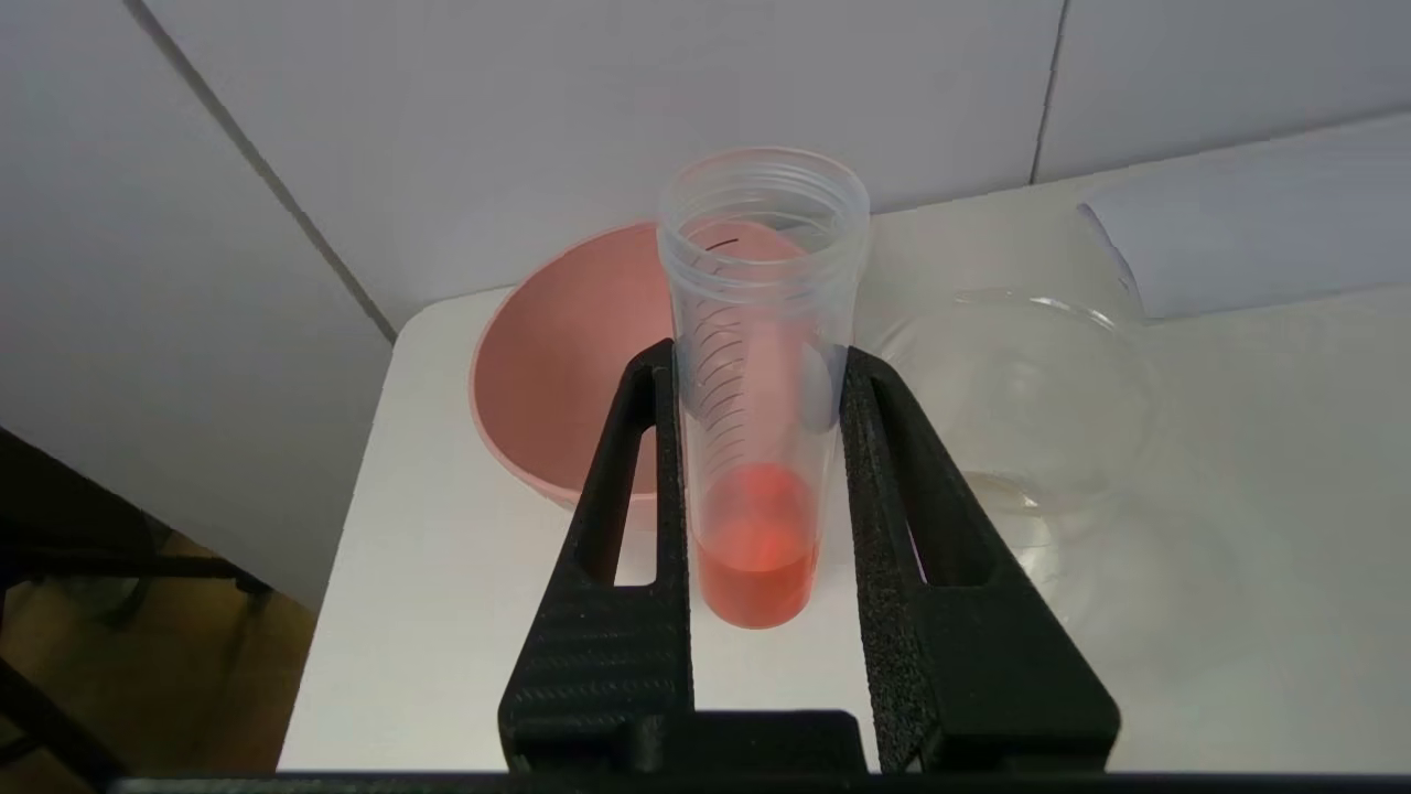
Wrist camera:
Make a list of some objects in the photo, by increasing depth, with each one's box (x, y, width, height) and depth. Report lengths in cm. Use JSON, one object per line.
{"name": "clear glass bowl", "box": [895, 289, 264, 227], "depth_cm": 32.2}
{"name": "pink bowl", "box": [470, 222, 202, 304], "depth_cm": 33.4}
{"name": "white paper", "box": [1080, 114, 331, 205], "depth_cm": 35.3}

